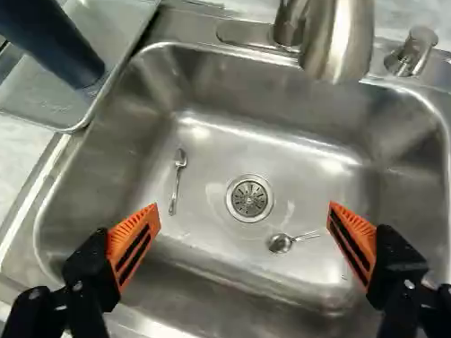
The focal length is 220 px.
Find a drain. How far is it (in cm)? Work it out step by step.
Position in the image: (250, 198)
Opposite edges: (249, 175), (249, 222)
Size in the image = 222 - 175 = 47 px
Physical size ≈ 10.9 cm
Depth = focal length * physical size / size in the image = 220 * 10.9 / 47 = 51.0 cm
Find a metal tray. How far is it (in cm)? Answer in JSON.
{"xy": [112, 10], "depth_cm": 42.9}
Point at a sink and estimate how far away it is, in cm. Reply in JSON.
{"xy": [314, 151], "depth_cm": 52.0}
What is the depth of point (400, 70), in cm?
34.6
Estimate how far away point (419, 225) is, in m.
0.325
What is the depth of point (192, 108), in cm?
53.4
